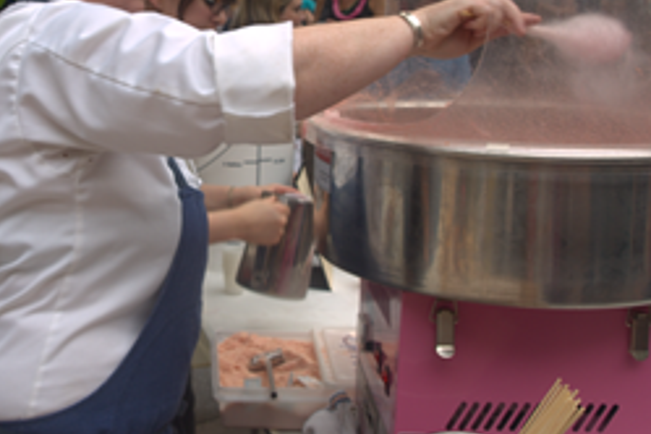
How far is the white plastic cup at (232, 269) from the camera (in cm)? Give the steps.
Endpoints: (231, 243), (232, 295)
Actual size ≈ 16.6 cm
Apparent size = √((232 - 231)² + (295 - 243)²) = 52 px
Focal length ≈ 920 px
Depth = focal length · actual size / apparent size = 920 · 16.6 / 52 = 293.7 cm
